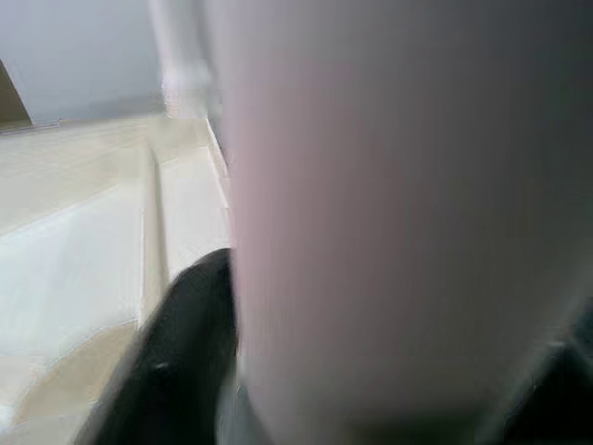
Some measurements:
Q: distance between the surface at (x=487, y=44) and the surface at (x=367, y=90)? No need to be exact.
=> about 15 mm
Q: distance between the surface at (x=460, y=57) and the surface at (x=197, y=321)? No need to be exact.
=> about 56 mm
Q: distance between the surface at (x=499, y=139) and the surface at (x=259, y=409)? No need to be exact.
=> about 61 mm
Are the camera and the surface at (x=487, y=44) separated by more than 100 mm? Yes or no?
=> no
